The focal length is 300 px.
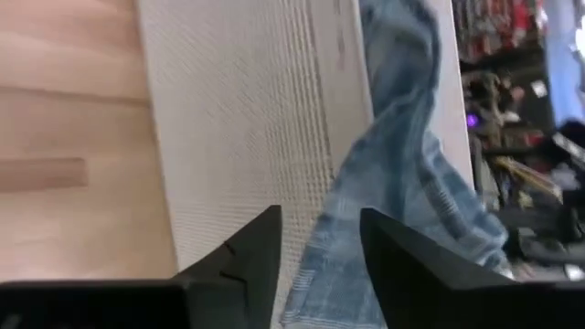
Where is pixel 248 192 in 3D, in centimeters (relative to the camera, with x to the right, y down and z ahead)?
(-2.9, 1.5, 18.2)

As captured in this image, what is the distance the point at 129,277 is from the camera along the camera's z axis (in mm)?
226

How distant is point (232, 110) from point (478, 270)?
0.505 ft

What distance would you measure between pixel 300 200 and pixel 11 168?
18.0cm

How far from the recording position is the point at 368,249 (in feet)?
0.317

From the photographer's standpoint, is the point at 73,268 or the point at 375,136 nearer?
the point at 375,136

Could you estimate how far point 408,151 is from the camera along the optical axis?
0.417 ft

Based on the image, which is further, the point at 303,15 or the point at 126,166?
the point at 126,166

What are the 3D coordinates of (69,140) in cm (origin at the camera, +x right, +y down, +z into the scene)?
(-15.7, -2.0, 20.5)

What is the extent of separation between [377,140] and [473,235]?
60mm

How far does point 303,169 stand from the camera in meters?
0.155

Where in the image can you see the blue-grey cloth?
[401, 183]

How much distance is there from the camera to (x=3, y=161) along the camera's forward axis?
178 mm

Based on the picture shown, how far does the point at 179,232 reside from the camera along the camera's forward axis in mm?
244

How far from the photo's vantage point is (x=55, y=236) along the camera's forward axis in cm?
19.4

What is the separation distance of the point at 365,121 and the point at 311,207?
2.06 inches

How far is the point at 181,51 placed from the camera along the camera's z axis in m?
0.207
